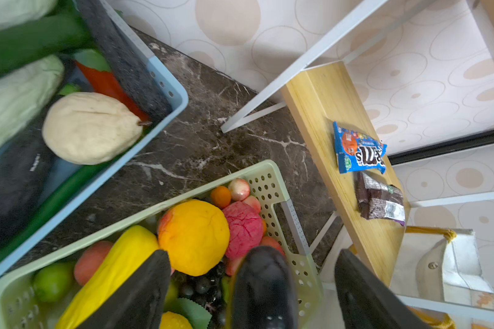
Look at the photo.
Is the blue basket near (169,85) left or right of the robot hand?
Left.
Moving forward 6 inches along where it's aimed, does the hand stay short of the blue basket near (169,85)? (yes/no)
Yes.
What distance is the green basket near (9,307) from the robot's fingertips?
Approx. 7.2 inches.
Which vertical way does the arm shift, in its camera's picture, to aim straight at the blue basket near (169,85)?
Up.
